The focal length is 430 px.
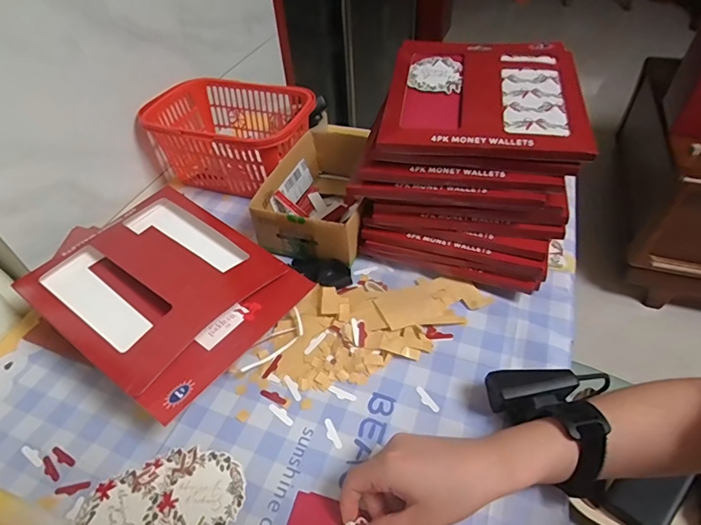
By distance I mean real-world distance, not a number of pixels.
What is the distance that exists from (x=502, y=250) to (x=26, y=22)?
0.538m

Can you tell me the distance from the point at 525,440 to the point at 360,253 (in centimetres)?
27.0

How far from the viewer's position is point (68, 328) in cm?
39.4

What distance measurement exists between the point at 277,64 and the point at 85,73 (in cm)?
61.8

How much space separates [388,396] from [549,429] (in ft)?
0.457

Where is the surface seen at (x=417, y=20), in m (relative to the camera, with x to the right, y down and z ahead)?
(0.356, -1.280, 2.301)

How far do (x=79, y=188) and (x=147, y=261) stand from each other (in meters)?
0.177

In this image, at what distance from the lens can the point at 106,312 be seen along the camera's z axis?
41.4 cm

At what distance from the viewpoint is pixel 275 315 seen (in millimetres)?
432

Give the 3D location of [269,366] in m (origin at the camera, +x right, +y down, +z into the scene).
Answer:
(-0.080, 0.104, 0.431)

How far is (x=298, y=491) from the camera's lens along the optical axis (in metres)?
0.353

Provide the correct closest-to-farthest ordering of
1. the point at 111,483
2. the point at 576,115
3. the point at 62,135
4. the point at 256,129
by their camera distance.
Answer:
the point at 111,483 < the point at 576,115 < the point at 62,135 < the point at 256,129

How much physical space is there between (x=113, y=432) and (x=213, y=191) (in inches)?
13.92

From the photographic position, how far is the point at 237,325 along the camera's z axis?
1.374ft

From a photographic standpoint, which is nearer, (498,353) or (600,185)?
(498,353)

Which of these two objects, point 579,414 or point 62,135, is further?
point 62,135

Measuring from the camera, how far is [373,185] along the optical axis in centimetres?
44.9

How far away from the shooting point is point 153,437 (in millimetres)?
390

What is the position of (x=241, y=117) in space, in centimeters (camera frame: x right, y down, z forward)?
(-16.9, -22.4, 67.1)

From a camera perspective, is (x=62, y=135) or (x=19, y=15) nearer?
(x=19, y=15)

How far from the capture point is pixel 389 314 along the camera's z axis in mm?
452

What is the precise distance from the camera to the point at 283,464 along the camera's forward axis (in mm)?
368

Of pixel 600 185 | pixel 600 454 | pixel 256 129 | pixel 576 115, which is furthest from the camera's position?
pixel 600 185
